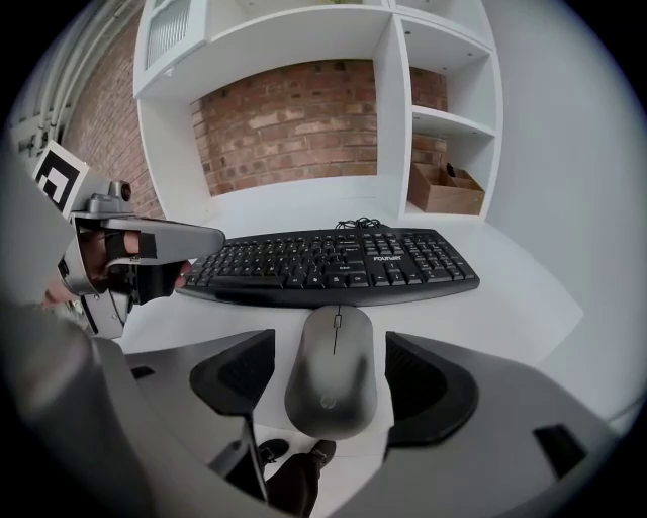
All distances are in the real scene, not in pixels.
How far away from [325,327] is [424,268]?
0.141 meters

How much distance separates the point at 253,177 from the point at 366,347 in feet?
2.354

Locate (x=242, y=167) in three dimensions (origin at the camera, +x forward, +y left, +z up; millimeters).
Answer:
(552, 359, 388)

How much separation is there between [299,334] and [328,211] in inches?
13.98

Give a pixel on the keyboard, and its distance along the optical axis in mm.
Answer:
[333, 264], 193 mm

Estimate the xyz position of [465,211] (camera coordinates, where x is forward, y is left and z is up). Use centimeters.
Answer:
(32.4, -38.5, 12.7)

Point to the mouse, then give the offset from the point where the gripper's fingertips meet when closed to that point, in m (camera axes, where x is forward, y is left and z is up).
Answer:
[331, 354], offset (-0.010, -0.011, -0.015)

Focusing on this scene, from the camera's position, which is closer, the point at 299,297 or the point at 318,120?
the point at 299,297

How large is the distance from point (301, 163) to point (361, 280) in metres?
0.568

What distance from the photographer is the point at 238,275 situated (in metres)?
0.193

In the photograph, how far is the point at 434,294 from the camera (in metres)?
0.150

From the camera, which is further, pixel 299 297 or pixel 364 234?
pixel 364 234

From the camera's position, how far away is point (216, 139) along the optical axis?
47.3 cm

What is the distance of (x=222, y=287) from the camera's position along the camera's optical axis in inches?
6.92

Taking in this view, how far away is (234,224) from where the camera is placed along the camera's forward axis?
1.375ft

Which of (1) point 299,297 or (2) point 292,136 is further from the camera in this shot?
(2) point 292,136

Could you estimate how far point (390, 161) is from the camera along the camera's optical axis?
0.346m

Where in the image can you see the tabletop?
(510, 294)

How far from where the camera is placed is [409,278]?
0.532 ft

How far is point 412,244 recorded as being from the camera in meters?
0.212
